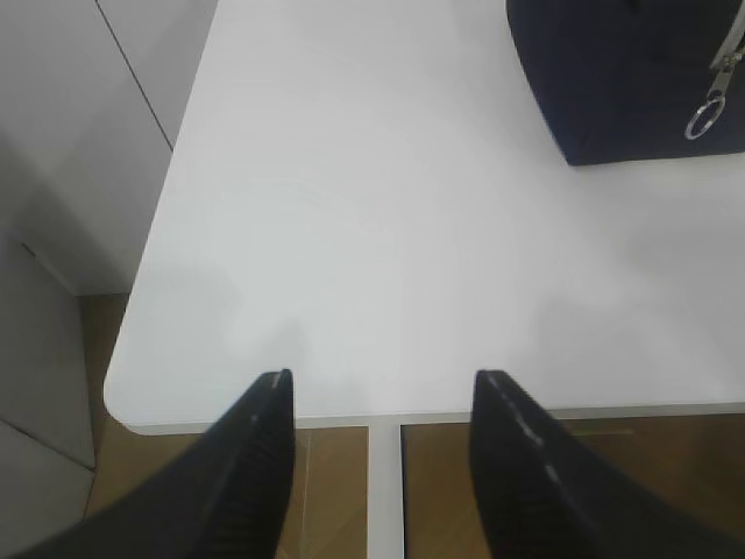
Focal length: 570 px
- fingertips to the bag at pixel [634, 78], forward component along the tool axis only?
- Something like 24.0 centimeters.
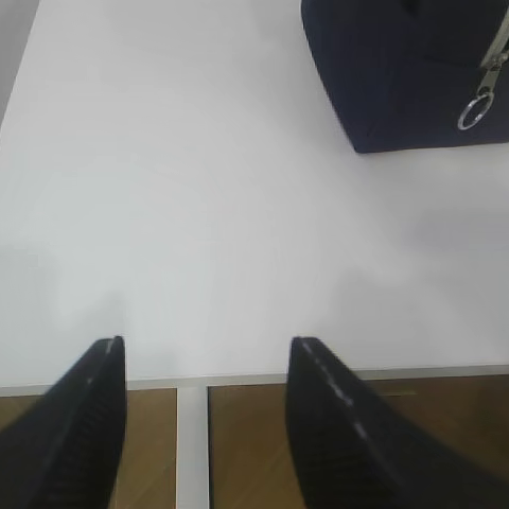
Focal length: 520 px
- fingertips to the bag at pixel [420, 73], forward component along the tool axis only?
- Something like 24.2 centimeters.
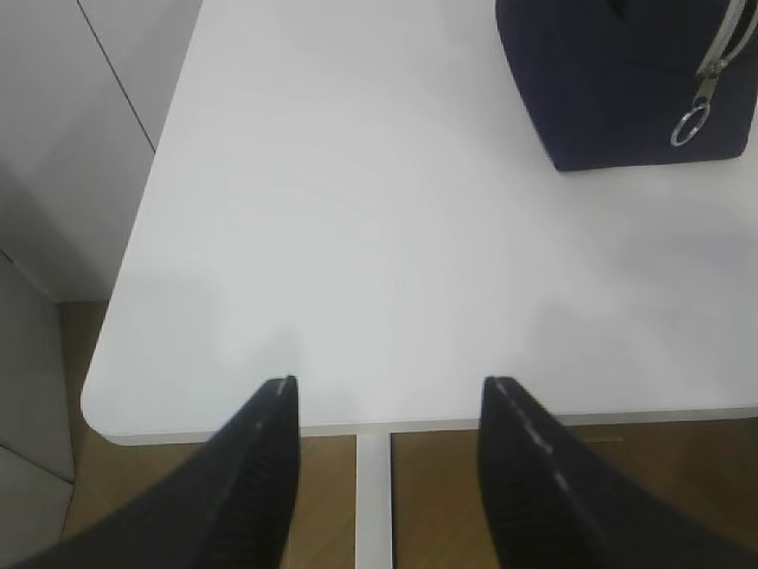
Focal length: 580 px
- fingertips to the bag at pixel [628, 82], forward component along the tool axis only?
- Something like 24.9 centimeters.
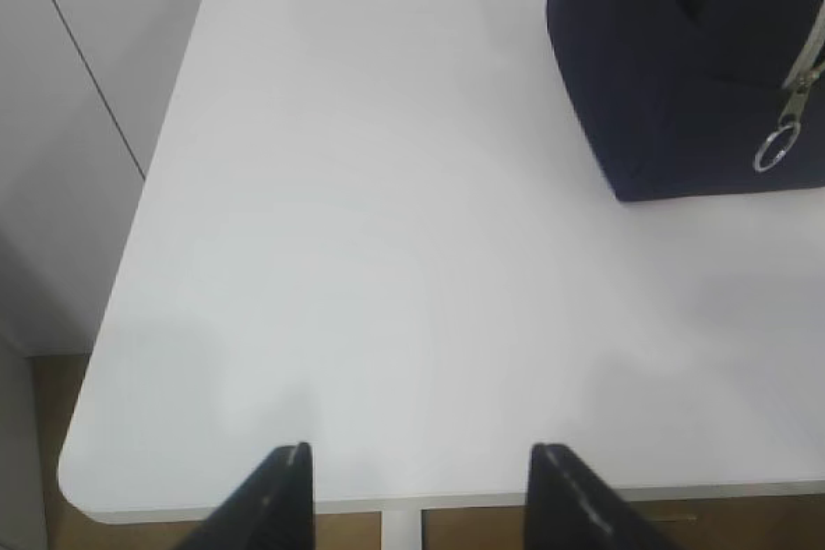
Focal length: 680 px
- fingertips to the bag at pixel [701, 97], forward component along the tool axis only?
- Something like 24.6 centimeters.
